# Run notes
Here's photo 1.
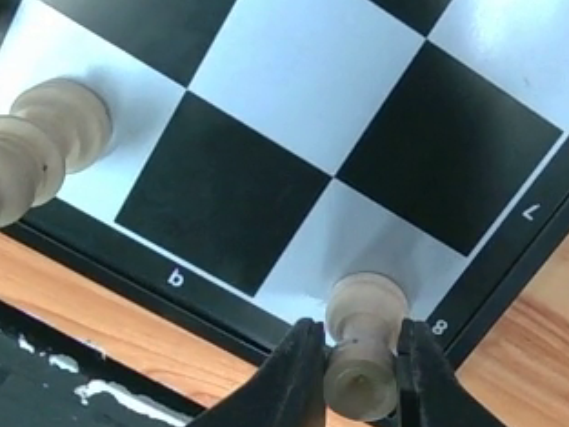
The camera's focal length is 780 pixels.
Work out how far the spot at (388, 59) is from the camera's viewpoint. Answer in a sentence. The spot at (388, 59) appears at a camera distance of 14.1 centimetres.
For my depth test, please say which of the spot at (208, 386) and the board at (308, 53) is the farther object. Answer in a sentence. Seen from the camera, of the spot at (208, 386) and the board at (308, 53) the further one is the spot at (208, 386).
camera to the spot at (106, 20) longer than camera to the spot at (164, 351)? No.
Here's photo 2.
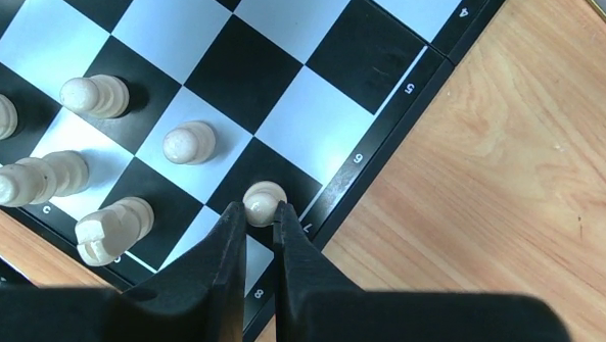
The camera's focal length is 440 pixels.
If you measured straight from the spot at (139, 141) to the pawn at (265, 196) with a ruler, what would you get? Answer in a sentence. The straight-line distance between the spot at (139, 141) and the pawn at (265, 196) is 5.1 centimetres.
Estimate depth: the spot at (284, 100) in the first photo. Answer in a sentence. The distance between the lens and the spot at (284, 100) in the first photo is 14.6 centimetres.
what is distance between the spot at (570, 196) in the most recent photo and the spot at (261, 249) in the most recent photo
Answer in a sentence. From the spot at (570, 196) in the most recent photo to the spot at (261, 249) in the most recent photo it is 13.0 centimetres.
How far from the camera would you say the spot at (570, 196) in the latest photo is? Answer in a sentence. The distance from the camera to the spot at (570, 196) in the latest photo is 18.7 centimetres.
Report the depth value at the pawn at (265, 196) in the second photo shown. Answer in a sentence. The pawn at (265, 196) in the second photo shown appears at a camera distance of 15.1 centimetres.
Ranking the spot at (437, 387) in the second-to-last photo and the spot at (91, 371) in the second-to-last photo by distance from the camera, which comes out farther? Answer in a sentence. In terms of distance to the camera, between the spot at (437, 387) in the second-to-last photo and the spot at (91, 371) in the second-to-last photo the larger belongs to the spot at (91, 371) in the second-to-last photo.
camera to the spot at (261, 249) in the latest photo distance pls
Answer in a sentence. The spot at (261, 249) in the latest photo lies at roughly 16.6 centimetres from the camera.
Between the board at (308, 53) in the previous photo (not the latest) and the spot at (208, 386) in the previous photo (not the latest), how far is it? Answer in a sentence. The 3D distance between the spot at (208, 386) in the previous photo (not the latest) and the board at (308, 53) in the previous photo (not the latest) comes to 9.0 centimetres.
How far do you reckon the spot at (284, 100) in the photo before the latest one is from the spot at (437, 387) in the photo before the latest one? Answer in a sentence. Taking depth into account, the spot at (284, 100) in the photo before the latest one and the spot at (437, 387) in the photo before the latest one are 6.5 centimetres apart.
